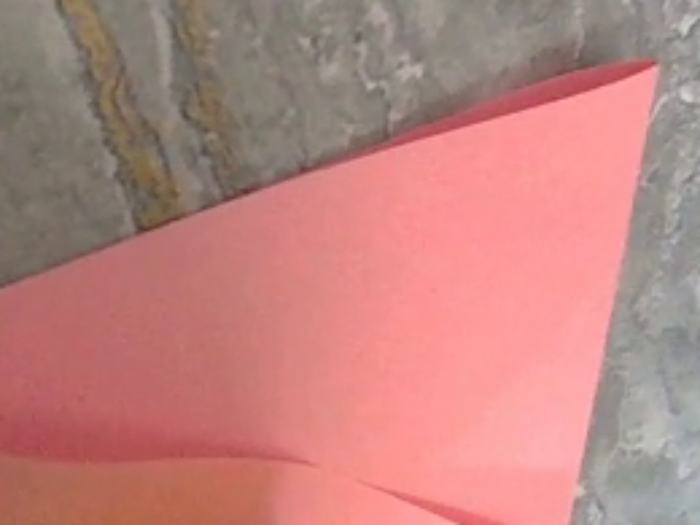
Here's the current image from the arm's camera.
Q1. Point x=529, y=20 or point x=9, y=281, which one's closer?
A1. It's point x=9, y=281.

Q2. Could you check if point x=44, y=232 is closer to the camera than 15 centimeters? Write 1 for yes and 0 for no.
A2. 1

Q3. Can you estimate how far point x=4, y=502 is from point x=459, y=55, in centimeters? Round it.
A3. Looks like 5 centimeters.

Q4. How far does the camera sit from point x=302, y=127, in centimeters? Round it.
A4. It's 7 centimeters away.

